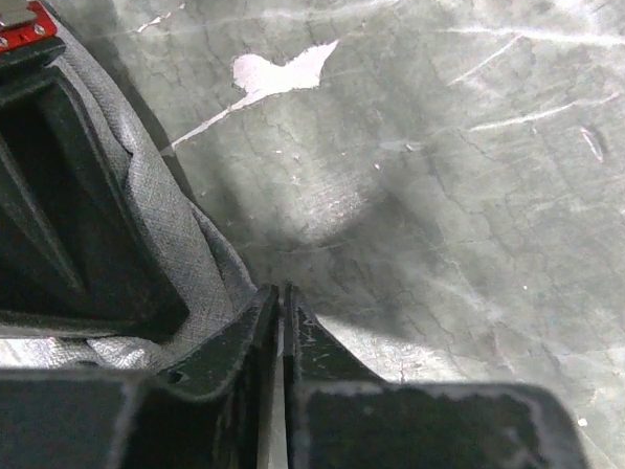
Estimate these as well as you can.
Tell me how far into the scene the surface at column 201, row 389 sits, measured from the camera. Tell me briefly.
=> 0.067 m.
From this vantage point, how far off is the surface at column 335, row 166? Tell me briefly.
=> Somewhere near 0.133 m.
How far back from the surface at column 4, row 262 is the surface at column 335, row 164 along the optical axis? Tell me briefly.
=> I'd say 0.036 m.
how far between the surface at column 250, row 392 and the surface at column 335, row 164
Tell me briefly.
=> It comes to 0.080 m.
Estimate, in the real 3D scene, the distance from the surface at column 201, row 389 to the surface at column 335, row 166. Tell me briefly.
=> The distance is about 0.083 m.
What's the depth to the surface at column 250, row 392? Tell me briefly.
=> Somewhere near 0.068 m.
